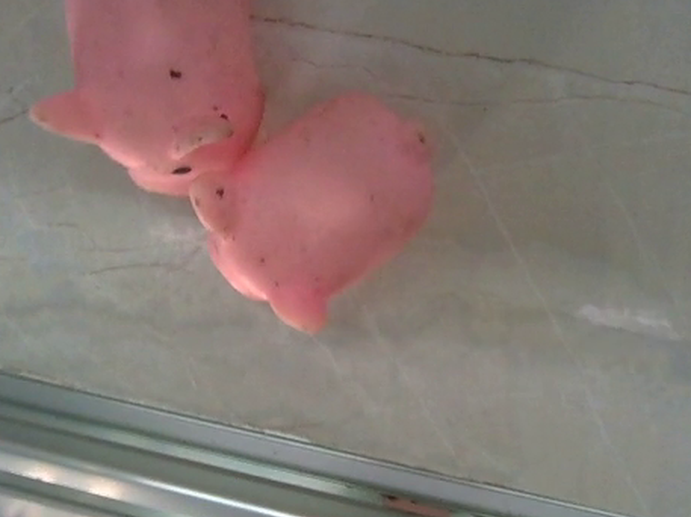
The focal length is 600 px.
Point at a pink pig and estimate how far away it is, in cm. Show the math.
Location: (328, 197)
Edge pixels: (229, 282), (398, 117)
Size in the image = √((398 − 229)² + (282 − 117)²) = 236 px
Real size ≈ 4.3 cm
Depth = focal length × real size / size in the image = 600 × 4.3 / 236 = 10.9 cm
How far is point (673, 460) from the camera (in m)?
0.132
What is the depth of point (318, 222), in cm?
10.4
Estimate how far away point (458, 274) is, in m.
0.123
